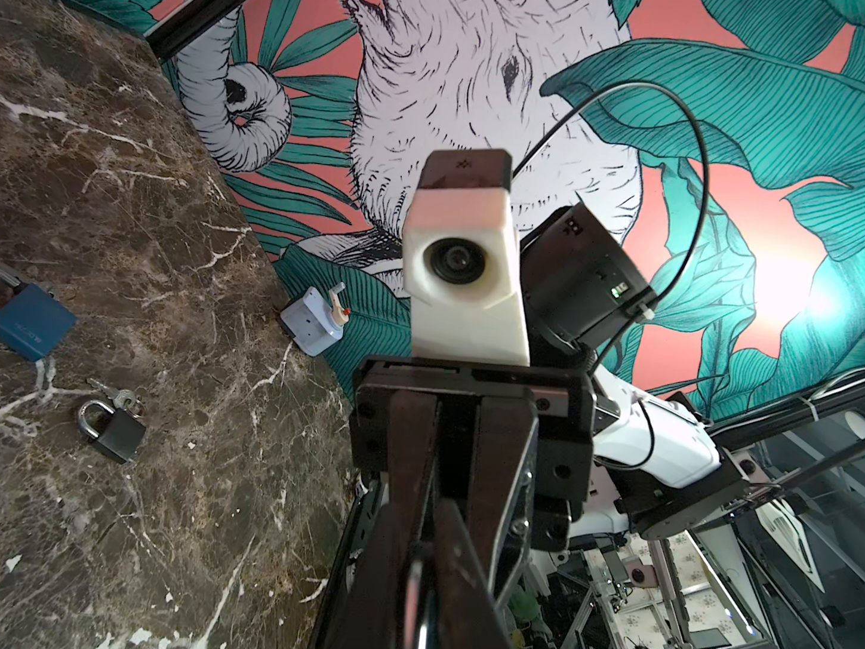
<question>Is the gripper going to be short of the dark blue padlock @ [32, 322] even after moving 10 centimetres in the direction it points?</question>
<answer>yes</answer>
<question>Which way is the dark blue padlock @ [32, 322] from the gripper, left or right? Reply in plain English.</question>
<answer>Relative to the gripper, the dark blue padlock @ [32, 322] is on the left.</answer>
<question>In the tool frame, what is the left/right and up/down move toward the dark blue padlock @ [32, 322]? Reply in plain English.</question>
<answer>The sideways and vertical offset from the gripper's axis to the dark blue padlock @ [32, 322] is 27.3 centimetres left and 6.1 centimetres down.</answer>
